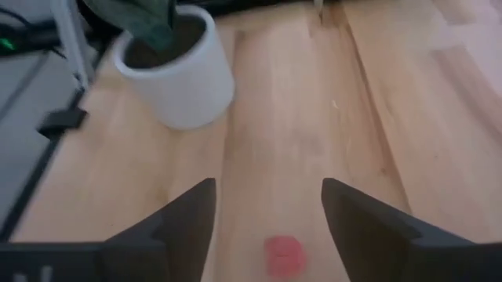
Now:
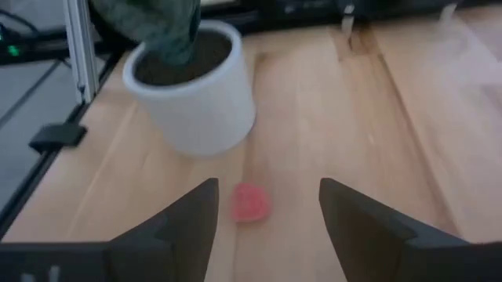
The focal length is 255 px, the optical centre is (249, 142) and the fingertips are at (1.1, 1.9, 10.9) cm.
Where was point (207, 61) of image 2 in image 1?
[186, 43]
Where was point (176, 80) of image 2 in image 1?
[160, 62]
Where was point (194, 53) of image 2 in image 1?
[174, 37]
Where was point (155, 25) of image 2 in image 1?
[136, 14]
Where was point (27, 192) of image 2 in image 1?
[39, 181]
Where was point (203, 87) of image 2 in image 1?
[184, 67]
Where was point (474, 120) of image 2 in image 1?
[420, 80]
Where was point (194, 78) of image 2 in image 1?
[175, 60]
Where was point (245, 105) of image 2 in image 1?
[224, 81]
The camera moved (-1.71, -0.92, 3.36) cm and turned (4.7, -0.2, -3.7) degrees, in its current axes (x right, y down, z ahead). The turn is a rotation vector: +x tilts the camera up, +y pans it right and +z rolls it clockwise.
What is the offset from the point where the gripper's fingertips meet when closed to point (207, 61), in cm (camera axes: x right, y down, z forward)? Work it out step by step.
Same point in image 1: (186, 43)
Lens distortion: small
Corrected for the turn = (186, 43) rotated by (-4.7, 0.2, 3.7) degrees = (194, 63)
Disparity in x = 194 − 207 = -13 px
Pixels from centre = 194 − 249 = -55 px
Depth = (focal length × move right − pixels from centre × move ahead) / disparity = (255 × (-1.71) − (-55) × 3.36) / (-13) = (-436.05 − (-184.8)) / (-13) = -251.25 / (-13) = 19.3 cm
Right of the camera = (x − centre x) × depth / focal length = (207 − 249) × 19.3 / 255 = -3.2 cm
Down from the camera = (y − centre y) × depth / focal length = (61 − 142) × 19.3 / 255 = -6.1 cm
Offset = (right, down, depth) − fingertips = (-3.2, -6.1, 19.3) − (1.1, 1.9, 10.9) = (-4.3, -8.0, 8.4) cm
Between the fingers? no
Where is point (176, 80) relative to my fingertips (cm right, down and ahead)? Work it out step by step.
Same point in image 1: (160, 62)
Lens distortion: small
Corrected for the turn = (160, 62) rotated by (-4.7, 0.2, 3.7) degrees = (168, 79)
Disparity in x = 168 − 176 = -8 px, too small to triangulate
Depth by eye ≈ 18.8 cm
Right of the camera = (x − centre x) × depth / focal length = (176 − 249) × 18.8 / 255 = -5.4 cm
Down from the camera = (y − centre y) × depth / focal length = (80 − 142) × 18.8 / 255 = -4.6 cm
Offset = (right, down, depth) − fingertips = (-5.4, -4.6, 18.8) − (1.1, 1.9, 10.9) = (-6.5, -6.5, 7.9) cm
Between the fingers? no
